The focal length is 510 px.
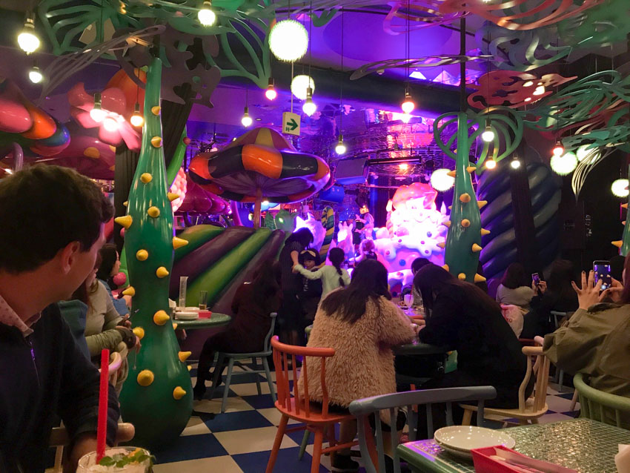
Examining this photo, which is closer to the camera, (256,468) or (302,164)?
(256,468)

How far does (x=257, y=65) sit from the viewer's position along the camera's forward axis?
4.43m

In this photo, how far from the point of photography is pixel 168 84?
13.7 feet

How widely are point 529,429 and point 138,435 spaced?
269cm

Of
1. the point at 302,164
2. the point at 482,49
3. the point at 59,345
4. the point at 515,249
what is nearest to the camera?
the point at 59,345

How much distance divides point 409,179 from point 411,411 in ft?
47.8

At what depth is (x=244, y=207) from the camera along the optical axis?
12.0 metres

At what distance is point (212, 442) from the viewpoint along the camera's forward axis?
12.1 ft

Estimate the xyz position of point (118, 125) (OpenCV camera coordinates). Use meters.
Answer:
(-1.70, -0.96, 4.41)

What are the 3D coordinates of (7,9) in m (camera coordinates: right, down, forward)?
(-3.35, -2.47, 5.56)

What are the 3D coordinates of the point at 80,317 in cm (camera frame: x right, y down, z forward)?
(-105, 36, 229)

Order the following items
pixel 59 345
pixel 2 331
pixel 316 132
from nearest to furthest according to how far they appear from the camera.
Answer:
pixel 2 331 < pixel 59 345 < pixel 316 132

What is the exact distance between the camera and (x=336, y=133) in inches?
464

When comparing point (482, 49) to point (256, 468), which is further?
point (482, 49)

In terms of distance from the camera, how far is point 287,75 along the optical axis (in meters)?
7.13

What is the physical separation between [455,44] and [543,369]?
6.17 meters

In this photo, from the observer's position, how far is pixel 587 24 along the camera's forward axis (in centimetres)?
453

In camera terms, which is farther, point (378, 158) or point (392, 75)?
point (378, 158)

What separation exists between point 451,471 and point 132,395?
2690 mm

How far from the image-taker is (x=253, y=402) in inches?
187

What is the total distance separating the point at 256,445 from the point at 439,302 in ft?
5.52

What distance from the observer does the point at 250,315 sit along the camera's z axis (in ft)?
15.6

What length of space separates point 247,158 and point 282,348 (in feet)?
14.8
